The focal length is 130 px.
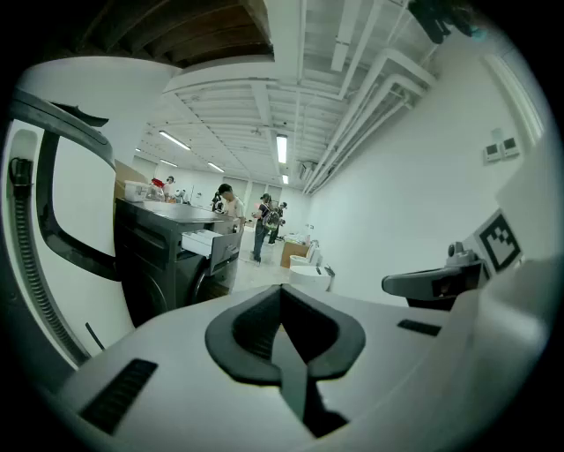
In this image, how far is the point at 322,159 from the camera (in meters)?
2.359

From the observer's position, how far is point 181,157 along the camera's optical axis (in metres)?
3.783

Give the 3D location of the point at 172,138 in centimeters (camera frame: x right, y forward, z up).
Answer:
(-258.6, 232.3, 202.8)

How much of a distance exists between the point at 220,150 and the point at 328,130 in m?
3.101

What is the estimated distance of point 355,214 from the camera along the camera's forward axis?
5.666 ft

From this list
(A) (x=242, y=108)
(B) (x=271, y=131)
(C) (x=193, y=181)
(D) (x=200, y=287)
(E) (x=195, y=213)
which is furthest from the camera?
(C) (x=193, y=181)

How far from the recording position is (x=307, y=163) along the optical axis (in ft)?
10.733

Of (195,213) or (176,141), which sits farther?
(176,141)

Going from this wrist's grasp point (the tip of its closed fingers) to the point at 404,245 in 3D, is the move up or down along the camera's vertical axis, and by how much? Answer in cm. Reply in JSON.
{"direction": "down", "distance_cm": 12.6}

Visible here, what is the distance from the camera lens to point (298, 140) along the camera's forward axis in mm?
2423

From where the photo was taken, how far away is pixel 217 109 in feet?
5.750

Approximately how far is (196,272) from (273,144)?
9.111 feet

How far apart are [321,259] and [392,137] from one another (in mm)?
2356

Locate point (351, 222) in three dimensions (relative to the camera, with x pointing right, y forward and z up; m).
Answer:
(1.021, 1.802, 0.017)

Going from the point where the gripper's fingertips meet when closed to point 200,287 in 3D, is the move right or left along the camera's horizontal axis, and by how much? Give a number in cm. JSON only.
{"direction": "left", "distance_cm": 33.7}

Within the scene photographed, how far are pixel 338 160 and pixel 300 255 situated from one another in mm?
2233

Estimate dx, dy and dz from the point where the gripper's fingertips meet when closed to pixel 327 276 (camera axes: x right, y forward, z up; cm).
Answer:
(67.6, 171.2, -73.5)

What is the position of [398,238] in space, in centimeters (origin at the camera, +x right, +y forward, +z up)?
(98.2, 89.3, -13.0)

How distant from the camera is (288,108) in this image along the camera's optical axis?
160.6 cm

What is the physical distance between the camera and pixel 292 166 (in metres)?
3.762

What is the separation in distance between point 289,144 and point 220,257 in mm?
2860

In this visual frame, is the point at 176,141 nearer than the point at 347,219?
No

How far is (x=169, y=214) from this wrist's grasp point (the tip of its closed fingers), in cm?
57.9

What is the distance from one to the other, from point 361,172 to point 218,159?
415.2cm

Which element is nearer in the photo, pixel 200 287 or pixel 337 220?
pixel 200 287

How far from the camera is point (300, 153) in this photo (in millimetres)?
2918

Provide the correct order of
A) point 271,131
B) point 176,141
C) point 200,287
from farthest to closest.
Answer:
1. point 176,141
2. point 271,131
3. point 200,287
